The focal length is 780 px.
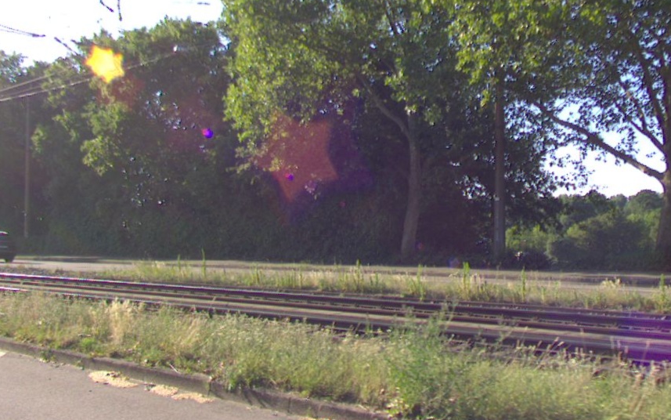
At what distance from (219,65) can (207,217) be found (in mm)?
8929

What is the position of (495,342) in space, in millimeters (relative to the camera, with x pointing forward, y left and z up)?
(9681, -2002, -1611)

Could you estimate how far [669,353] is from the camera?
8790mm

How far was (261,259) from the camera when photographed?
1630 inches

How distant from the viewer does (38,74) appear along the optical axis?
6461 centimetres

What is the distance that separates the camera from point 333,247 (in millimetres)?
37830

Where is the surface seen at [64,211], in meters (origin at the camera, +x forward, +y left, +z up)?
(55.41, 18.82, -0.09)

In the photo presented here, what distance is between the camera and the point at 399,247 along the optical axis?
38.3 metres

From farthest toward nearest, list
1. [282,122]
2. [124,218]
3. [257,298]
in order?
[124,218] → [282,122] → [257,298]

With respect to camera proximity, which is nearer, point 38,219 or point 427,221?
point 427,221

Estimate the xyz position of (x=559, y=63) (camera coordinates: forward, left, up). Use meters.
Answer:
(27.74, -8.06, 5.11)

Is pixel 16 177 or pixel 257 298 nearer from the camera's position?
pixel 257 298

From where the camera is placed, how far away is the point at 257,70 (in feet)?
110

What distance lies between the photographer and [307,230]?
3925 centimetres

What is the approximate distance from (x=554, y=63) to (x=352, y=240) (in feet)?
45.4

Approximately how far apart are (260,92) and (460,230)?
1375 cm

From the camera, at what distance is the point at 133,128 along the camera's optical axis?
47.4 metres

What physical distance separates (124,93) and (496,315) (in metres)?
41.5

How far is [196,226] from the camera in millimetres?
45378

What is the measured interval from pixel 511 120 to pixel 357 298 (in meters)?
21.5

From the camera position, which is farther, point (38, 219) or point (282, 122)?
point (38, 219)

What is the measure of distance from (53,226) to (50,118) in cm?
1116

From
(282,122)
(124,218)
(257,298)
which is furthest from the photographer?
(124,218)
